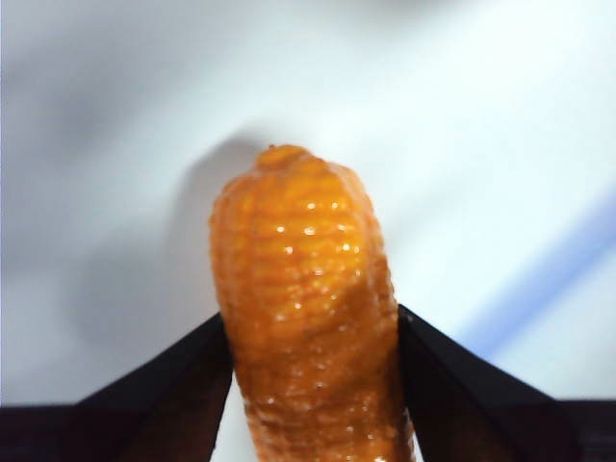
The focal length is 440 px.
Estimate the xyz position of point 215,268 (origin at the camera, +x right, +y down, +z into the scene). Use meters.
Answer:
(-0.026, 0.009, 0.111)

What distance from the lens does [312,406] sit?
0.344 ft

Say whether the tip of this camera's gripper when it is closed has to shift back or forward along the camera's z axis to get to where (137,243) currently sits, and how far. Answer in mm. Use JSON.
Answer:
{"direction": "forward", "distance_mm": 23}

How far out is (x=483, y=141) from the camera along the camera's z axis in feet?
0.602

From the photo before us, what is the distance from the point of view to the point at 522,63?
0.594 ft

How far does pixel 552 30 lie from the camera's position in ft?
0.596

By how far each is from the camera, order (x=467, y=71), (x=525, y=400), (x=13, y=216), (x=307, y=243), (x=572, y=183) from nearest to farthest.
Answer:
1. (x=525, y=400)
2. (x=307, y=243)
3. (x=13, y=216)
4. (x=467, y=71)
5. (x=572, y=183)

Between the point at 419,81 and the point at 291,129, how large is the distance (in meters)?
0.054

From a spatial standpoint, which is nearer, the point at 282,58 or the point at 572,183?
the point at 282,58

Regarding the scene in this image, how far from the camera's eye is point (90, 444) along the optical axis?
2.36 inches

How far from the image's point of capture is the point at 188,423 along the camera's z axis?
9.3 cm

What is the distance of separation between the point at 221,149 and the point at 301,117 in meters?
0.032

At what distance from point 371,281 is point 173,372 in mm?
49

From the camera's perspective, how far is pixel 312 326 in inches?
4.05

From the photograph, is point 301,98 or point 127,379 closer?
point 127,379

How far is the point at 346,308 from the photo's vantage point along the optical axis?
0.105m

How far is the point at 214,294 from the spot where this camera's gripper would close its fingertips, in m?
0.051

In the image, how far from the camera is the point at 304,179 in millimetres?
107

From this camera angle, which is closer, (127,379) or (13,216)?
(127,379)

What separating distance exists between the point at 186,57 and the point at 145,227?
60mm

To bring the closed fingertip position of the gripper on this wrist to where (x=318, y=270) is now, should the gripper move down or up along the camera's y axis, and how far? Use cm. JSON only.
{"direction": "up", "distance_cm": 1.8}

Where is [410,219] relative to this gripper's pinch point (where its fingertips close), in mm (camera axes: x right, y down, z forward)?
(40, -32, 49)

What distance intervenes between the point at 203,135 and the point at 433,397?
112 millimetres

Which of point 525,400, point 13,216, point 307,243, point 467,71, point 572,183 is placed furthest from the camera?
point 572,183

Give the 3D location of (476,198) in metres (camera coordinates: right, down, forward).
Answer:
(0.069, -0.014, 0.188)

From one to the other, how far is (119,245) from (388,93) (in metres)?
0.114

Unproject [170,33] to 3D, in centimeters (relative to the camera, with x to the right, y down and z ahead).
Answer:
(-4.8, -6.6, 14.6)
